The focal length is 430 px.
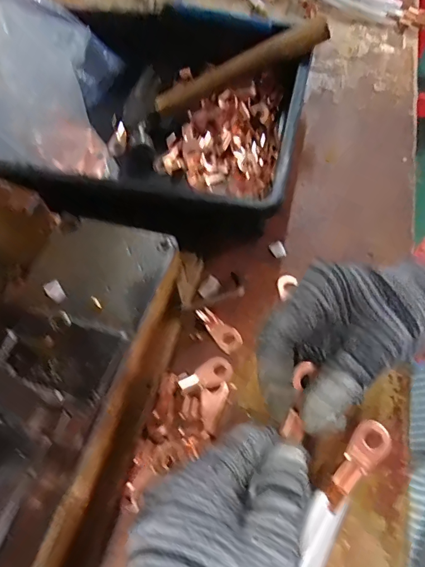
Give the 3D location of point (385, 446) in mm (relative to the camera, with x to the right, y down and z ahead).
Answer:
(93, 88, 234)

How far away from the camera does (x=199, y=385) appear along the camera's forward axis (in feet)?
1.05

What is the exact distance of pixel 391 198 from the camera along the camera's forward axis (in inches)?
16.16

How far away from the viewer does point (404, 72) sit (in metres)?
0.48

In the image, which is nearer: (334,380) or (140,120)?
(334,380)

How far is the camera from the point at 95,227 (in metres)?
0.31

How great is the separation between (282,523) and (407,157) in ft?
1.22

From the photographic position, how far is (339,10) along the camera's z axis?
0.54 metres

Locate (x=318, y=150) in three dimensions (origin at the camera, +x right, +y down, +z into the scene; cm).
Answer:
(10.9, -13.7, 44.6)

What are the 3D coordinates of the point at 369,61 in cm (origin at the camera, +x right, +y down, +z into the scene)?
(18.2, -25.7, 50.3)

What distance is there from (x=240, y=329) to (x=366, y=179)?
207 mm

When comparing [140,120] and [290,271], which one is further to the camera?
[140,120]

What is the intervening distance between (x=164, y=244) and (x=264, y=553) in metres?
0.19

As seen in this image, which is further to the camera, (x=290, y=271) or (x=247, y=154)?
(x=247, y=154)

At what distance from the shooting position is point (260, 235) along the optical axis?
0.39 metres

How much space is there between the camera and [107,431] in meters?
0.25

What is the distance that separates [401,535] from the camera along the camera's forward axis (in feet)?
0.88

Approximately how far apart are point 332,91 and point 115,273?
0.35 m

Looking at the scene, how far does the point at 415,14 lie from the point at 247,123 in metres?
0.28

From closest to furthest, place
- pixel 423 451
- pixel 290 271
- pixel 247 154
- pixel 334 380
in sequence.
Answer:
pixel 334 380 < pixel 290 271 < pixel 247 154 < pixel 423 451

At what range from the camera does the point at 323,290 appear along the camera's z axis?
0.23 metres

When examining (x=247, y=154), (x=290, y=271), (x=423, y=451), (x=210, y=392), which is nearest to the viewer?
(x=210, y=392)

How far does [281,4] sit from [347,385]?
55.8 cm
